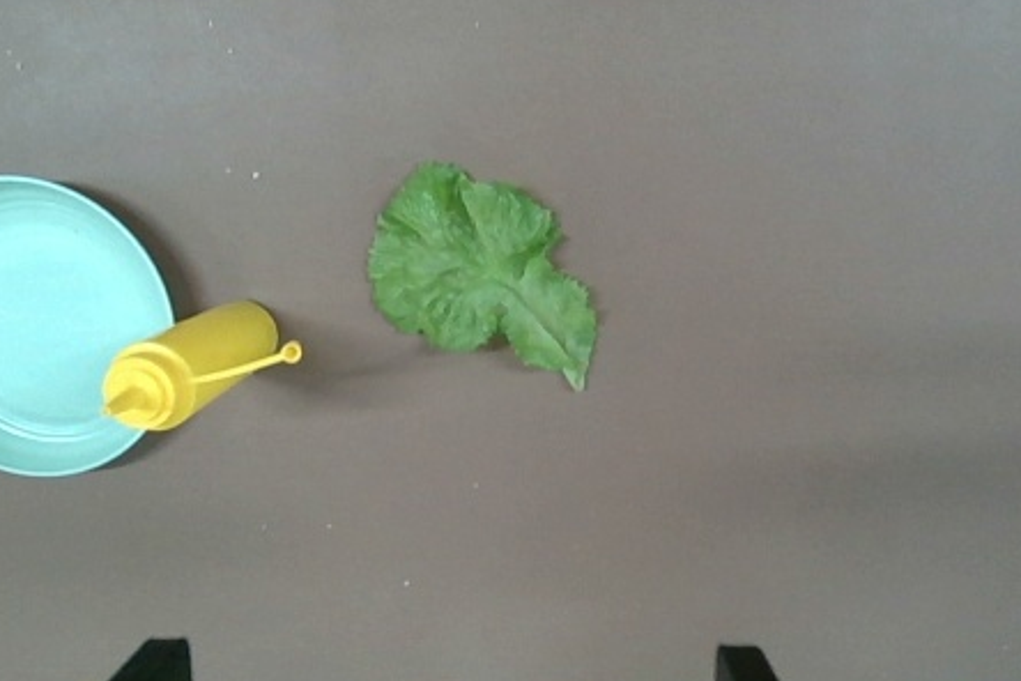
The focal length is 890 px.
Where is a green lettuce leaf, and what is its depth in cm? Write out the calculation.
Position in the image: (461, 270)
Opposite edges: (375, 235), (589, 300)
Apparent size = √((589 − 375)² + (300 − 235)²) = 224 px
Physical size ≈ 14.2 cm
Distance from the camera = focal length × physical size ÷ apparent size = 890 × 14.2 ÷ 224 = 56.4 cm
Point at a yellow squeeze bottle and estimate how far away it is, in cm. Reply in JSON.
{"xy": [164, 378], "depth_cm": 44.1}
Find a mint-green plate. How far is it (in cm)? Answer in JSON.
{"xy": [17, 286], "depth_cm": 58.7}
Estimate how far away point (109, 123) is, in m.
0.57
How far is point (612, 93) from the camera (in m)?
0.55
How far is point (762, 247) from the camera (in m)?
0.56
